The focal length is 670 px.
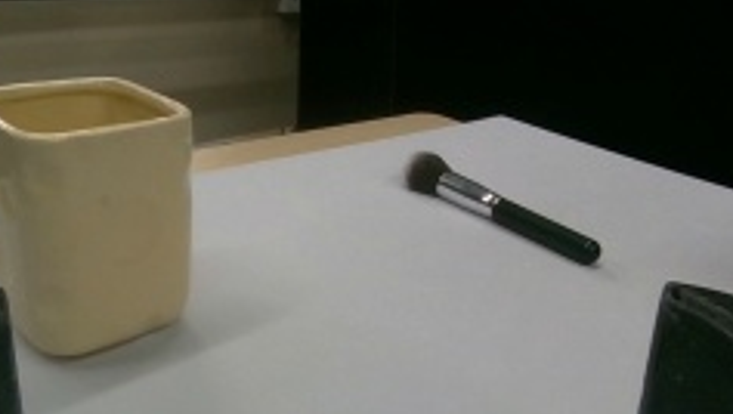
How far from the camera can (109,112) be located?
0.328 m

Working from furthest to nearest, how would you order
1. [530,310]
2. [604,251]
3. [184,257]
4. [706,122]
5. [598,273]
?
1. [706,122]
2. [604,251]
3. [598,273]
4. [530,310]
5. [184,257]

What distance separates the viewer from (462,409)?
301mm

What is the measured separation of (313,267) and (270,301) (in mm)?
49

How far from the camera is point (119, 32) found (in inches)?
61.92

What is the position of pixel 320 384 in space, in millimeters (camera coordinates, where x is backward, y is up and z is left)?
(-300, -81, 21)

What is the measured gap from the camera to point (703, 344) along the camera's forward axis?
0.079m

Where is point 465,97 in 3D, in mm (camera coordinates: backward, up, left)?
(-1482, 227, -199)

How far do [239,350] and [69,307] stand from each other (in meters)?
0.084

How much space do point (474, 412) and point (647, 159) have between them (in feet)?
3.251

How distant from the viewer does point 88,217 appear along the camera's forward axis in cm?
26.1

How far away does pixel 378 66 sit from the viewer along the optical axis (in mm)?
1625

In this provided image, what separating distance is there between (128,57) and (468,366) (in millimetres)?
1498

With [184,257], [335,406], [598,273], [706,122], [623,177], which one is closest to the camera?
[335,406]

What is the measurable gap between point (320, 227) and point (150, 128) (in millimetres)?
199

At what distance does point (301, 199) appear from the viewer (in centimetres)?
49.6

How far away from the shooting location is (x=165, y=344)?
1.019 ft

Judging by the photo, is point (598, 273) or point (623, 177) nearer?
point (598, 273)

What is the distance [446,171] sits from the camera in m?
0.530

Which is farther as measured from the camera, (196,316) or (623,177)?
(623,177)

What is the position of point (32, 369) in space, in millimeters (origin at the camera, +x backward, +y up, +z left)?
(-277, -72, 149)

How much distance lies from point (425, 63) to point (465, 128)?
86.1 cm

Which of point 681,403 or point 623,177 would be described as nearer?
point 681,403
